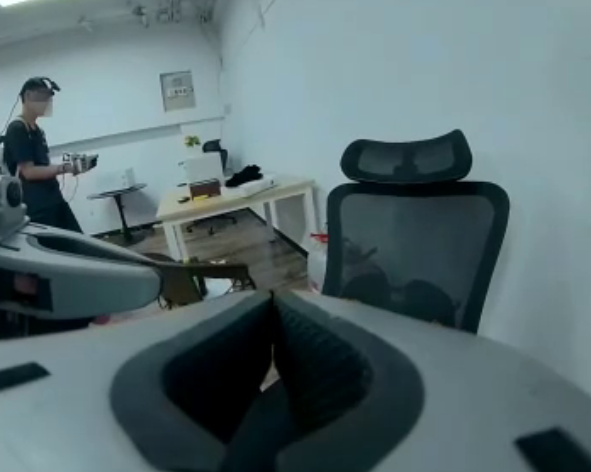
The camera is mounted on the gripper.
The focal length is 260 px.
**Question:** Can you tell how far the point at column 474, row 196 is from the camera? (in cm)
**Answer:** 60.8 cm

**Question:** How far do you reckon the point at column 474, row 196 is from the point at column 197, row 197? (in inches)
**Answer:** 56.1 in

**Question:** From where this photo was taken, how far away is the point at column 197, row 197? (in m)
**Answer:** 1.521 m

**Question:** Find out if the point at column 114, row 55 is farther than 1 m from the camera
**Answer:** yes

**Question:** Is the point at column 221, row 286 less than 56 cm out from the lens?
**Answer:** no

